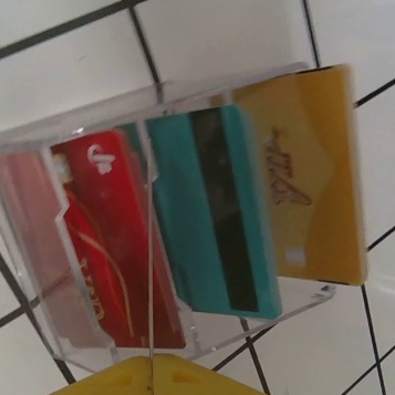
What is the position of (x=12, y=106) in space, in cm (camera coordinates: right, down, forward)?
(-7.4, -3.6, 16.9)

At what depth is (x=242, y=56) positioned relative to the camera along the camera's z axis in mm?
228

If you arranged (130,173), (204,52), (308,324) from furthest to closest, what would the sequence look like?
(308,324) > (204,52) > (130,173)

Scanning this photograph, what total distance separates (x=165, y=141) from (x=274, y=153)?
2.03 inches

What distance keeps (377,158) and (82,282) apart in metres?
0.222

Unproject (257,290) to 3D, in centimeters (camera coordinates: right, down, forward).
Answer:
(2.3, 3.7, 17.5)

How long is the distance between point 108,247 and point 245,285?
5.7 centimetres

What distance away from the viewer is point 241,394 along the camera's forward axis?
7.2cm

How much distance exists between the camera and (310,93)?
0.173 m

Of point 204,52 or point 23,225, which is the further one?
point 204,52

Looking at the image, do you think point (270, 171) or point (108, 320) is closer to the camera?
point (108, 320)

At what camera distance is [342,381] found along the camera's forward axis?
328mm

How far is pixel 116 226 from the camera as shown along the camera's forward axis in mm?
155

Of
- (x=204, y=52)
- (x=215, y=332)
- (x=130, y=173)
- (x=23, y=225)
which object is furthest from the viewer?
(x=215, y=332)

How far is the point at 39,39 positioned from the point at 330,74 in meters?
0.112

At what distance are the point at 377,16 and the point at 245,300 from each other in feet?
0.659

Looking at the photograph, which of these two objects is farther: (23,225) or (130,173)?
(23,225)

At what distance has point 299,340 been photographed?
293mm

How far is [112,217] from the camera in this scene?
6.05 inches

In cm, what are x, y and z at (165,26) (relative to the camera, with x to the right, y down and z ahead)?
(-1.5, -7.8, 20.2)

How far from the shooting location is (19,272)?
18.0cm

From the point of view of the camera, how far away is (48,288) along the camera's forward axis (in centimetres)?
18.2

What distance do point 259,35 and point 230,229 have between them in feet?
0.379
